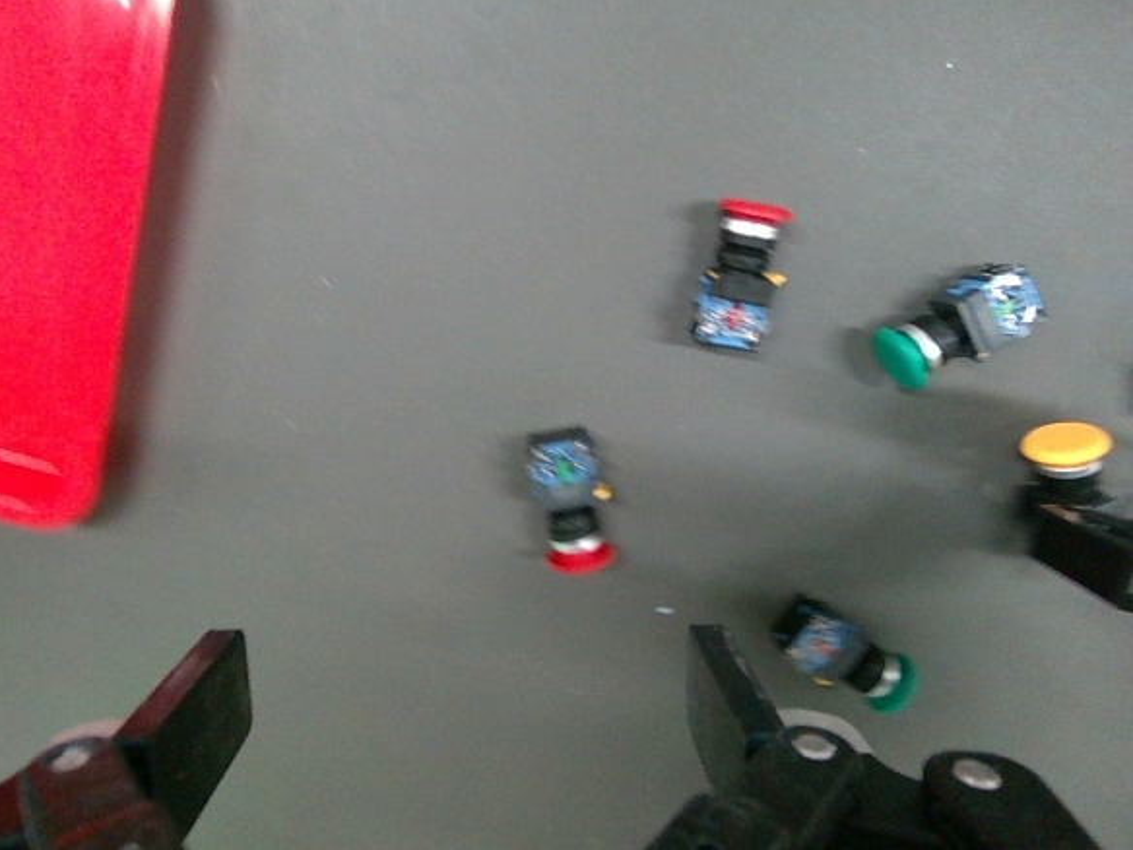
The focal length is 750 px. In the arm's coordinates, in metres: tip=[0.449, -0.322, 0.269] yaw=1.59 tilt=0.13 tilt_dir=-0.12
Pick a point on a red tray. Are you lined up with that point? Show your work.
Red tray: at (32, 24)
Spot straight below the gripper: (509, 397)
Offset right in the picture ≈ -0.244 m
Offset up in the picture ≈ 0.203 m
Picture right, in the arm's axes = (cos(yaw), sin(yaw)) = (cos(1.59), sin(1.59)) = (-0.019, 1.000)
Picture up, in the arm's axes = (-sin(yaw), cos(yaw)) = (-1.000, -0.019)
Move = offset right × picture right + offset up × picture up = -0.244 × (-0.019, 1.000) + 0.203 × (-1.000, -0.019) = (-0.198, -0.248) m
Target = tip + move = (0.449, -0.322) + (-0.198, -0.248) = (0.251, -0.570) m
Length of the move = √((-0.198)² + (-0.248)²) = 0.317 m
Lined up (within 0.02 m)? 0.317 ≥ 0.02, so no
